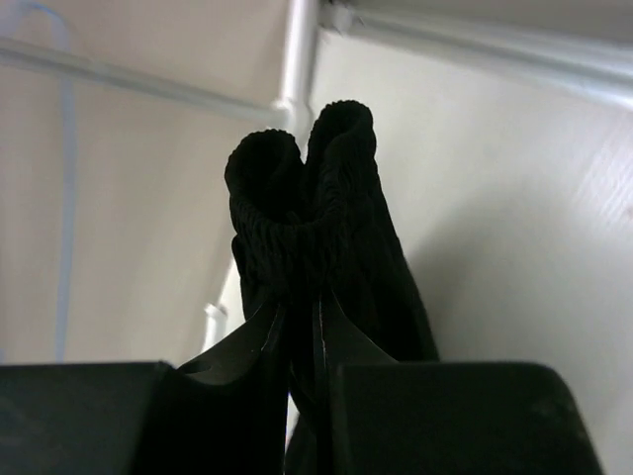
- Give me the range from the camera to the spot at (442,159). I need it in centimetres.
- 38.8 cm.
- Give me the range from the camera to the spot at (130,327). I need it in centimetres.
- 63.5 cm.
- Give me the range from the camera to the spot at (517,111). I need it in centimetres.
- 33.9 cm.
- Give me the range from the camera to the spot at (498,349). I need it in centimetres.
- 34.0 cm.
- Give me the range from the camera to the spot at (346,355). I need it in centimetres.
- 7.9 cm.
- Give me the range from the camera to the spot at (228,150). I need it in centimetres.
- 57.3 cm.
